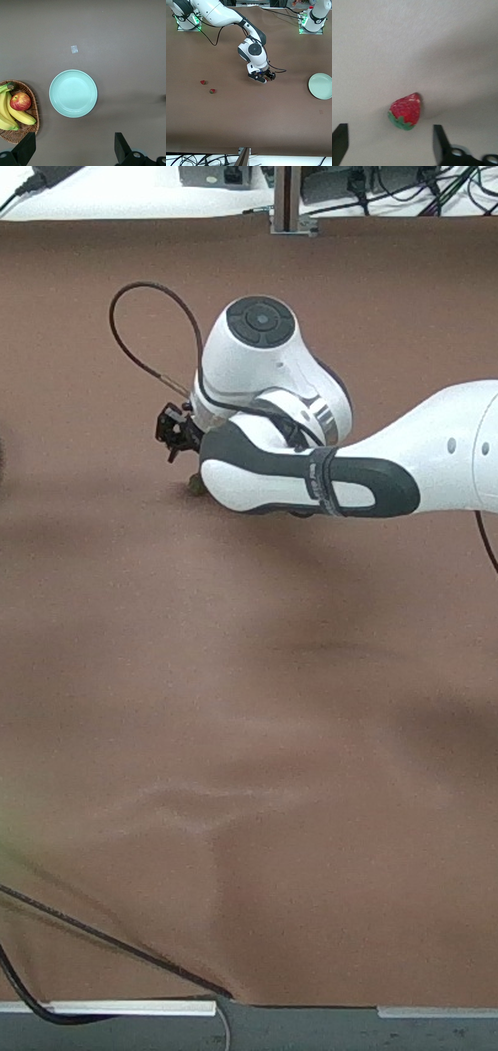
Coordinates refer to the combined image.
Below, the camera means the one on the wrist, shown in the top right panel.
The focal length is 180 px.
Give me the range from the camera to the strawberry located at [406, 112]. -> 7.2 in from the camera.
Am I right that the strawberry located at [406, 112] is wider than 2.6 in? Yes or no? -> no
